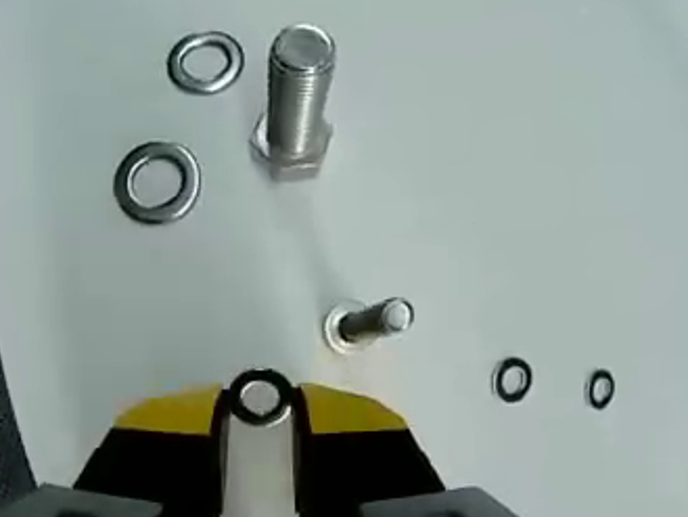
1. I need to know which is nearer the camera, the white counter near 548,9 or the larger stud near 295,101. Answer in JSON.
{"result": "larger stud"}
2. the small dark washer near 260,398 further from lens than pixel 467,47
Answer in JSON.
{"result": false}
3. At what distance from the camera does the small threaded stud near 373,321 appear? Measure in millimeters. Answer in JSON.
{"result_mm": 117}
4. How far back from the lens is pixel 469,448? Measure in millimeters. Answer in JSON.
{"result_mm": 168}
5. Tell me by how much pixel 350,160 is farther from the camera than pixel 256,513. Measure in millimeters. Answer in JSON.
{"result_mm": 36}
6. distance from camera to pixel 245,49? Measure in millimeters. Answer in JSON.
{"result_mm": 188}
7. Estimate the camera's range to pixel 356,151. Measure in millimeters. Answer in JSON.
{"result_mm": 185}
